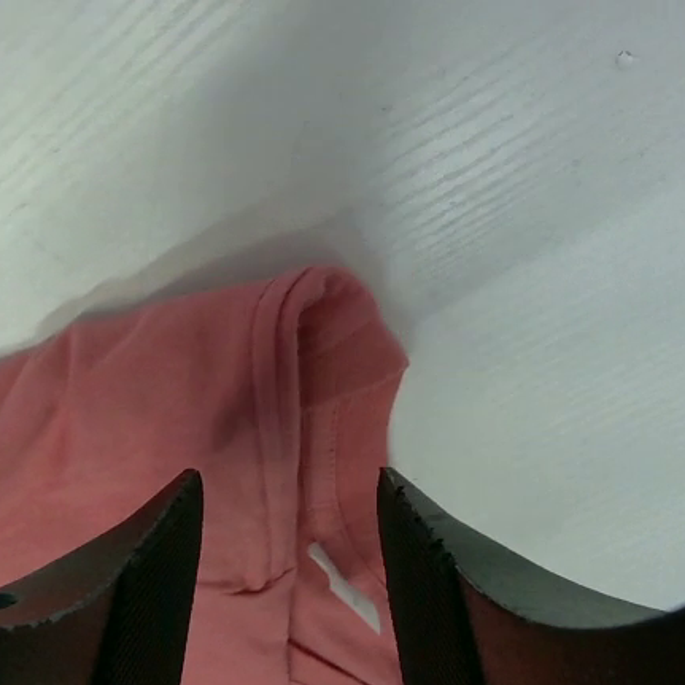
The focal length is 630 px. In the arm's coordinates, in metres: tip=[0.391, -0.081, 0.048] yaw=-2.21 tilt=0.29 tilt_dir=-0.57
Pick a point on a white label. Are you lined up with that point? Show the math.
White label: pixel (345, 592)
Where the gripper would land: (294, 397)
Gap right in the image ≈ 0.018 m
Gap up in the image ≈ -0.089 m
Image right, in the arm's axes = (cos(yaw), sin(yaw)) = (cos(-2.21), sin(-2.21)) = (-0.597, -0.803)
Image up, in the arm's axes = (-sin(yaw), cos(yaw)) = (0.803, -0.597)
Move = gap right · image right + gap up · image up = 0.018 · (-0.597, -0.803) + (-0.089) · (0.803, -0.597) = (-0.082, 0.039) m
Target = tip + move = (0.391, -0.081) + (-0.082, 0.039) = (0.309, -0.042) m
Distance to move = √((-0.082)² + 0.039²) = 0.091 m
Lined up (within 0.02 m)? 0.091 ≥ 0.02, so no
